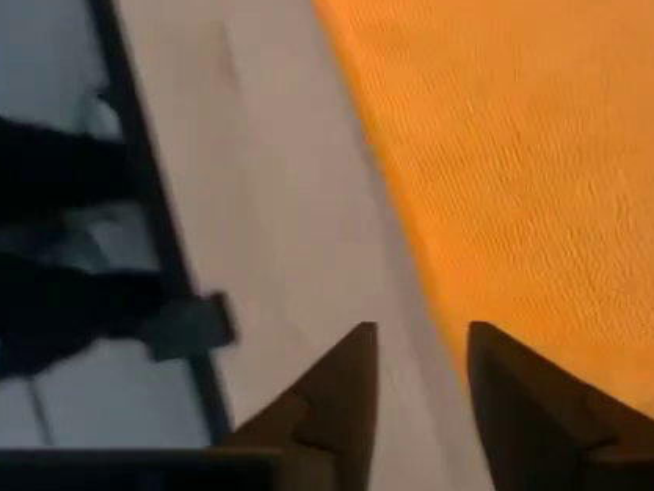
What is the depth value of the surface at 573,267? I need it in millimeters.
Answer:
153 mm, roughly.
Does the camera see the surface at 501,353 from a shorter distance than the surface at 466,283? Return a boolean.
Answer:
True
Depth reading at the surface at 369,280? I need it in millimeters.
Answer:
192 mm from the camera.
What's the depth of the surface at 568,229 in this frame? I need it in millimeters.
Answer:
It's about 152 mm away.
